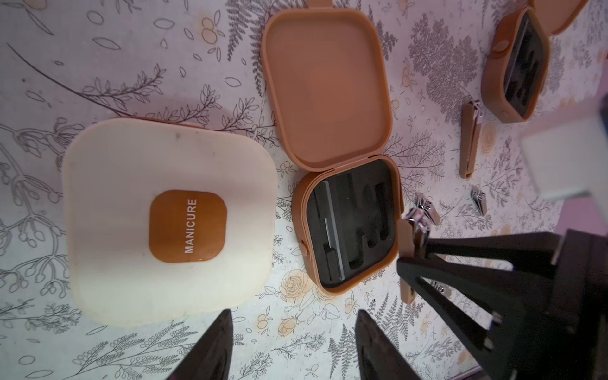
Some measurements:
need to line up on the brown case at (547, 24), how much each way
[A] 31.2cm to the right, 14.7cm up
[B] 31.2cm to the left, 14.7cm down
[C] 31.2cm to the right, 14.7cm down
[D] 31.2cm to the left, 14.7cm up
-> [A]
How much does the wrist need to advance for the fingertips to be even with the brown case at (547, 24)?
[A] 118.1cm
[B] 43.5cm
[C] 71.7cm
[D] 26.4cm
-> [D]
